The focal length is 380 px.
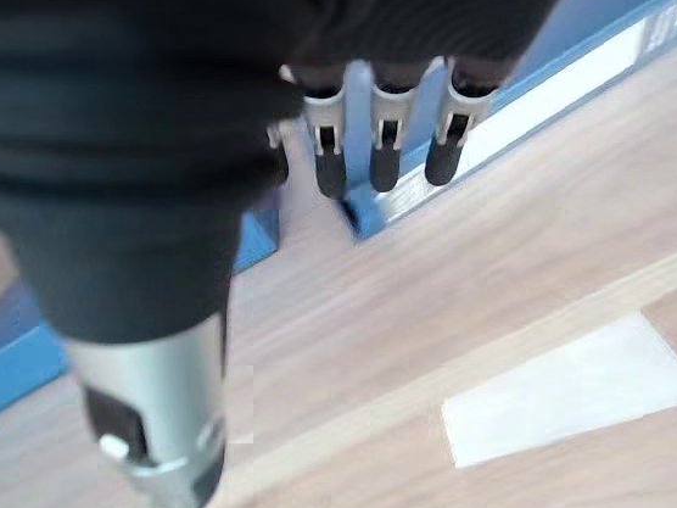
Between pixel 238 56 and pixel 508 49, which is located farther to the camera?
pixel 508 49

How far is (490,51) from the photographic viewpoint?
3.37 inches

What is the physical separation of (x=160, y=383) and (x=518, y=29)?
9.3cm

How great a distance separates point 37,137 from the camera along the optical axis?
0.045m

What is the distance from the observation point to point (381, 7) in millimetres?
67

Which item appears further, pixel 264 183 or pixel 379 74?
pixel 379 74

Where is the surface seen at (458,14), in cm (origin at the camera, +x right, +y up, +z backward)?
(2.0, 4.1, -7.2)

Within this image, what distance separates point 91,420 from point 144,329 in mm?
27

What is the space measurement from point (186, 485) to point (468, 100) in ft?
0.449

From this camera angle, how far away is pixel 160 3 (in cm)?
4.4

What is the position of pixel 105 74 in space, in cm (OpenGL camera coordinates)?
(-2.6, 2.0, -4.4)

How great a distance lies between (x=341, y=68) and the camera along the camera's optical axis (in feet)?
0.401

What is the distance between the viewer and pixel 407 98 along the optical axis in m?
0.146

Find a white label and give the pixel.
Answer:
[575, 391]

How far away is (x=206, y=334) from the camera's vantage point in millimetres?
67

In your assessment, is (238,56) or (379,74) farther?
(379,74)

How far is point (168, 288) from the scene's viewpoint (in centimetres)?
5.8

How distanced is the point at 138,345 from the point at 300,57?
57mm
